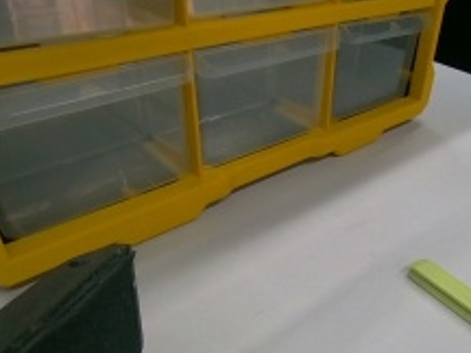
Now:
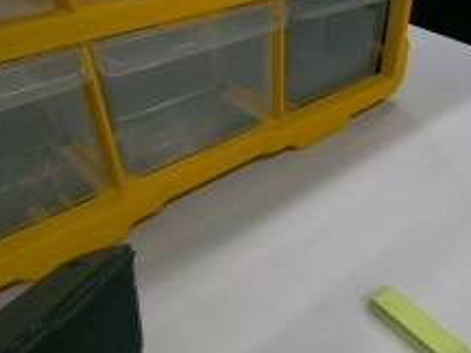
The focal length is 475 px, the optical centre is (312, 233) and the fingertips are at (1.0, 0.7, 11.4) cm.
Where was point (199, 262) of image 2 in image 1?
[262, 238]
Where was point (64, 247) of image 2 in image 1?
[152, 219]
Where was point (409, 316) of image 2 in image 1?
[444, 281]
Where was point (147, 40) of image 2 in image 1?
[236, 51]
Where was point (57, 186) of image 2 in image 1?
[144, 172]
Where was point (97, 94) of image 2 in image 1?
[192, 94]
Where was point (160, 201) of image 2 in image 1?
[228, 189]
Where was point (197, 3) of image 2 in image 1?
[273, 25]
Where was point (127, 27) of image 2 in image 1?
[221, 40]
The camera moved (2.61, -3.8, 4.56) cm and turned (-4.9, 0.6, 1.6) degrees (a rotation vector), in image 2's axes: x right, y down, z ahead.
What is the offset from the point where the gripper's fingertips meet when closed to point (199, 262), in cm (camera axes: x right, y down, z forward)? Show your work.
In image 1: (262, 238)
Lens distortion: small
Corrected for the turn = (262, 238) rotated by (4.9, -0.6, -1.6) degrees = (256, 199)
Shift in y = 199 − 262 = -63 px
Pixels from centre = 199 − 233 = -34 px
Depth = (focal length × move down − pixels from centre × move ahead) / shift = (475 × (-3.8) − (-34) × 4.56) / (-63) = (-1805 − (-155.04)) / (-63) = -1649.96 / (-63) = 26.2 cm
Right of the camera = (x − centre x) × depth / focal length = (199 − 312) × 26.2 / 475 = -6.2 cm
Down from the camera = (y − centre y) × depth / focal length = (262 − 233) × 26.2 / 475 = 1.6 cm
Offset = (right, down, depth) − fingertips = (-6.2, 1.6, 26.2) − (1.0, 0.7, 11.4) = (-7.2, 0.9, 14.8) cm
Is that point where the fingertips would close? no
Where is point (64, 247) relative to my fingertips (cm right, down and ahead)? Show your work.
In image 1: (152, 219)
Lens distortion: small
Corrected for the turn = (152, 219) rotated by (4.9, -0.6, -1.6) degrees = (145, 183)
Shift in x = 145 − 64 = 81 px
Pixels from centre = 145 − 312 = -167 px
Depth = (focal length × move right − pixels from centre × move ahead) / shift = (475 × 2.61 − (-167) × 4.56) / 81 = (1239.75 − (-761.52)) / 81 = 2001.27 / 81 = 24.7 cm
Right of the camera = (x − centre x) × depth / focal length = (64 − 312) × 24.7 / 475 = -12.9 cm
Down from the camera = (y − centre y) × depth / focal length = (247 − 233) × 24.7 / 475 = 0.7 cm
Offset = (right, down, depth) − fingertips = (-12.9, 0.7, 24.7) − (1.0, 0.7, 11.4) = (-13.9, 0.0, 13.3) cm
Is that point where the fingertips would close? no
